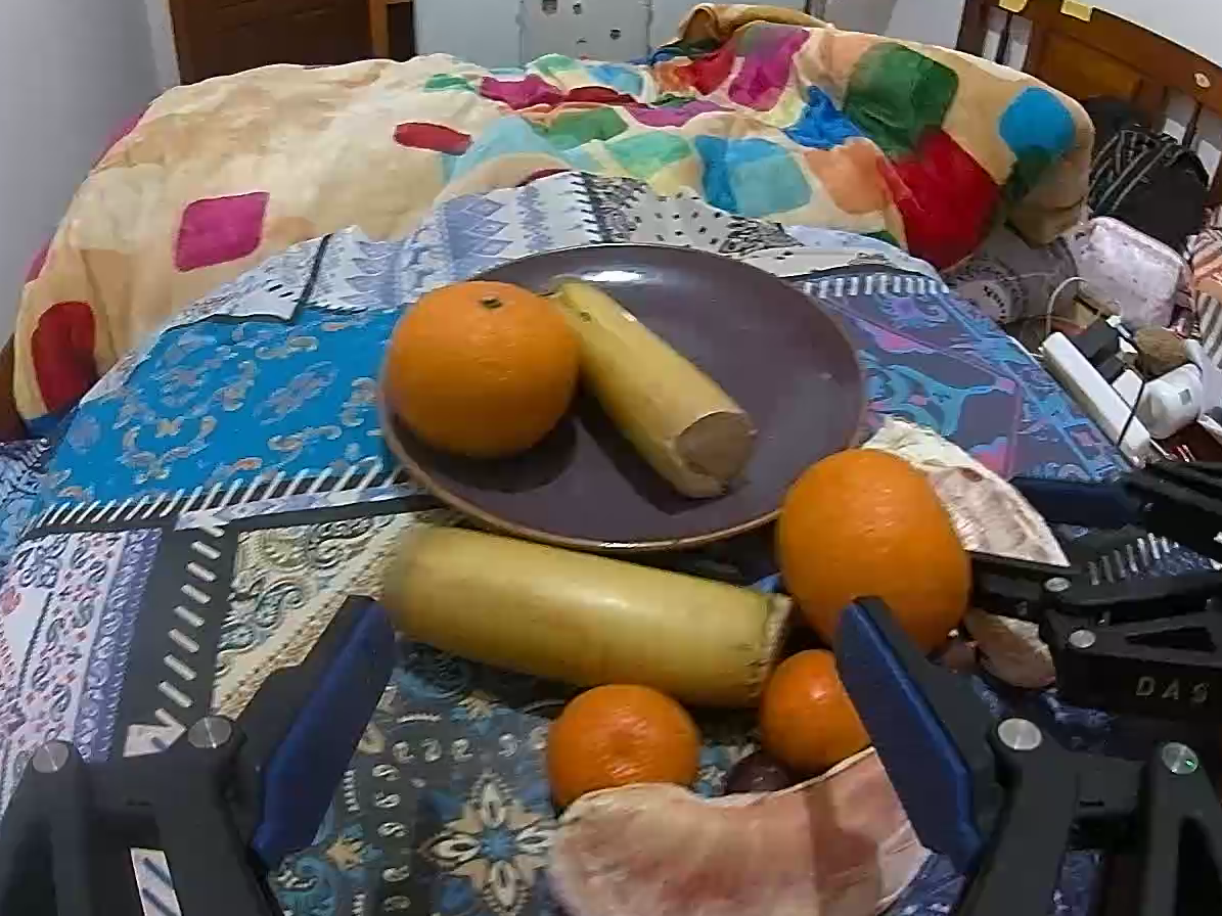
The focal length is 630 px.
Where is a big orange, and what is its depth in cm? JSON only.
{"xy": [480, 359], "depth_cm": 19.6}
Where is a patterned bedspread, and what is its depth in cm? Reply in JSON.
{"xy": [110, 585], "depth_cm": 17.8}
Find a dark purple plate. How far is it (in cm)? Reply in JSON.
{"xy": [758, 335], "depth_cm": 28.2}
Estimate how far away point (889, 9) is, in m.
1.529
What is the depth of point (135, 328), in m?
0.451
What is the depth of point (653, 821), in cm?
11.4
